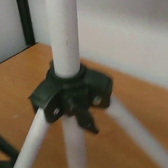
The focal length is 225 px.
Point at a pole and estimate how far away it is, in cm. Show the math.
Location: (59, 11)
Opposite edges: (47, 16), (76, 14)
Size in the image = √((76 - 47)² + (16 - 14)²) = 29 px
True size ≈ 1.8 cm
Depth = focal length · true size / size in the image = 225 · 1.8 / 29 = 14.0 cm
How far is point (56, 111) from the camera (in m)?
0.166
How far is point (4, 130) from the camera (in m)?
0.483
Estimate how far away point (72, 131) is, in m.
0.205
